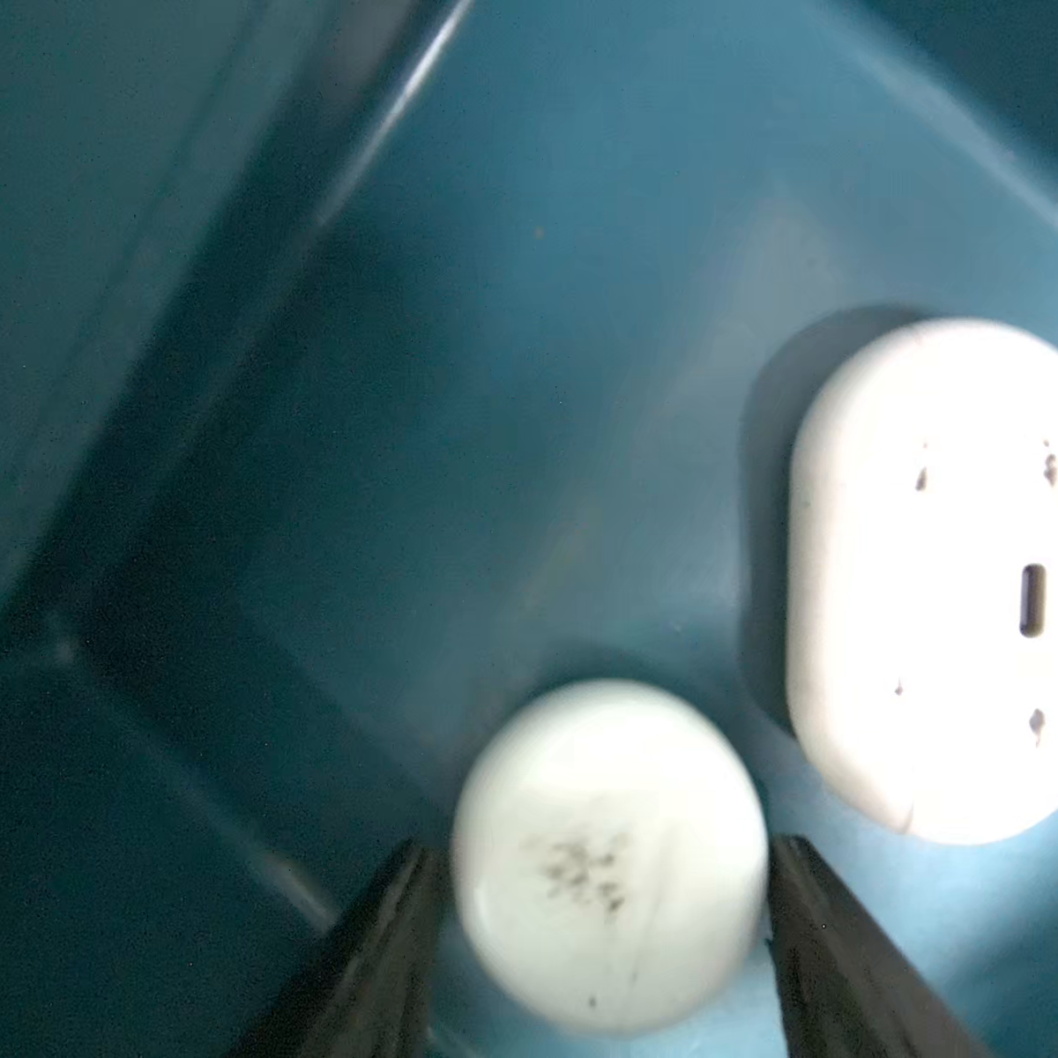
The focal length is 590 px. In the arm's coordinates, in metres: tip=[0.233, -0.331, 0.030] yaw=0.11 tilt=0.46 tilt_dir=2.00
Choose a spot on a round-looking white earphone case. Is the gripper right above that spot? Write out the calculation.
Round-looking white earphone case: pixel (609, 851)
Going straight down, the gripper lands at: (602, 861)
Error right in the image ≈ 0.003 m
Error up in the image ≈ 0.008 m
Image right, in the arm's axes = (cos(yaw), sin(yaw)) = (cos(0.11), sin(0.11)) = (0.994, 0.110)
Image up, in the arm's axes = (-sin(yaw), cos(yaw)) = (-0.110, 0.994)
Move = error right × image right + error up × image up = 0.003 × (0.994, 0.110) + 0.008 × (-0.110, 0.994) = (0.002, 0.008) m
Goal = tip + move = (0.233, -0.331) + (0.002, 0.008) = (0.235, -0.323) m
Distance to move = √(0.002² + 0.008²) = 0.008 m
Lined up (within 0.02 m)? 0.008 < 0.02, so yes
